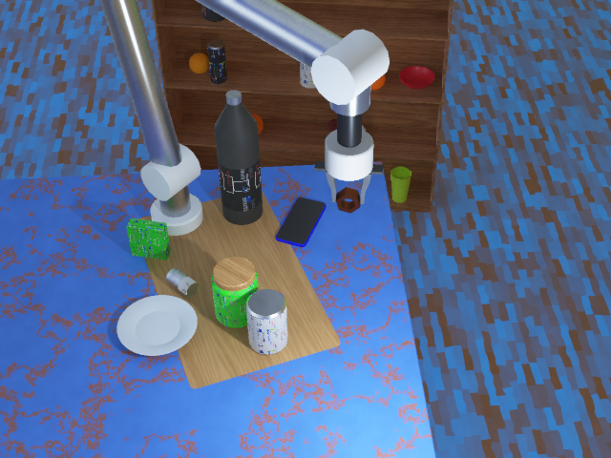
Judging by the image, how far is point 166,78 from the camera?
300.9cm

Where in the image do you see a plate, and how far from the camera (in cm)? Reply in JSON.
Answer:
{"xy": [157, 325], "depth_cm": 186.2}

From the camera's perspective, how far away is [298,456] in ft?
5.409

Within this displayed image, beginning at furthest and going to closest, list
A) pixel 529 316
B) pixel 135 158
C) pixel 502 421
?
pixel 135 158
pixel 529 316
pixel 502 421

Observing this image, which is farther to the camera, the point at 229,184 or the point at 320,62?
the point at 229,184

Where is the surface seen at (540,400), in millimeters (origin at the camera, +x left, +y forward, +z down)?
(-651, 2663, 474)

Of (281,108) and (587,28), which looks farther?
(587,28)

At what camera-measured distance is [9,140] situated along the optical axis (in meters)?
3.545

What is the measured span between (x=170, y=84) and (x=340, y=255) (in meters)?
1.229

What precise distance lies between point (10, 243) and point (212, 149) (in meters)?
1.388

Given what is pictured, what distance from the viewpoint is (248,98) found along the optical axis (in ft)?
10.471

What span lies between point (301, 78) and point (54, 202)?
108.3cm

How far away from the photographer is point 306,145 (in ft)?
10.277

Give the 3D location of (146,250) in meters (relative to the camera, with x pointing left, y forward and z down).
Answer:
(0.328, 1.989, 0.044)

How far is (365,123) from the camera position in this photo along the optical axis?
10.512ft

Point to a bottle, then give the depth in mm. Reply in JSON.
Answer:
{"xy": [239, 162], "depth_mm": 1953}

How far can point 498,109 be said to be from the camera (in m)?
3.644

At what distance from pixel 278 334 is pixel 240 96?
1.553ft

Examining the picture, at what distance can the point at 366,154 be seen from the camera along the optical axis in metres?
1.572
